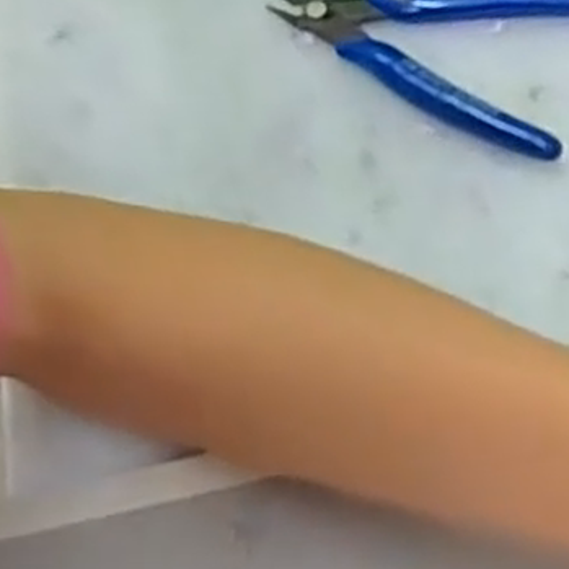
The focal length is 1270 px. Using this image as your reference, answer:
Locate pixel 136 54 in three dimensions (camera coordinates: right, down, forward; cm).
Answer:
(-5.7, -8.8, 48.7)

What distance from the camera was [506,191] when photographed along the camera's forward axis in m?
0.450

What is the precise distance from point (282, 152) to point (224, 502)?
12.9 cm

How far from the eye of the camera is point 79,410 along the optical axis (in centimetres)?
41.3

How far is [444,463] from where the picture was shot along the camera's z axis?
33.4cm

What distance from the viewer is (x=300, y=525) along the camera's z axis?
400 mm

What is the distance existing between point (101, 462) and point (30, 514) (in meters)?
0.027

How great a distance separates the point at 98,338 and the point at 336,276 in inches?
2.77

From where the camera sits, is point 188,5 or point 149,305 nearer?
point 149,305

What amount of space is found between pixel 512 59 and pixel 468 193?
0.060 m

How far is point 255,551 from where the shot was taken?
0.400 m

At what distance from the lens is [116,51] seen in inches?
19.29

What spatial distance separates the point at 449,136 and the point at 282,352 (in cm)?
15.1

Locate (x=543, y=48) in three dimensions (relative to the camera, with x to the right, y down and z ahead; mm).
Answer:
(98, -89, 473)

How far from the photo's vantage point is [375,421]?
338 mm

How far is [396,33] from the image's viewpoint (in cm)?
48.3

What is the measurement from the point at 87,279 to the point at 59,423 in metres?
0.079

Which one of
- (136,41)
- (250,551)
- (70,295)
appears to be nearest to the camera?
(70,295)

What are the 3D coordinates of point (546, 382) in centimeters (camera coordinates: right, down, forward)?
(6.6, 2.4, 31.7)

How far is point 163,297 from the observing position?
0.357 meters

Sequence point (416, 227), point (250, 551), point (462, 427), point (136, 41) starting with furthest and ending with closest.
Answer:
point (136, 41)
point (416, 227)
point (250, 551)
point (462, 427)

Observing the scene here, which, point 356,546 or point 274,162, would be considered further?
point 274,162

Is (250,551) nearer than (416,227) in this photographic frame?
Yes
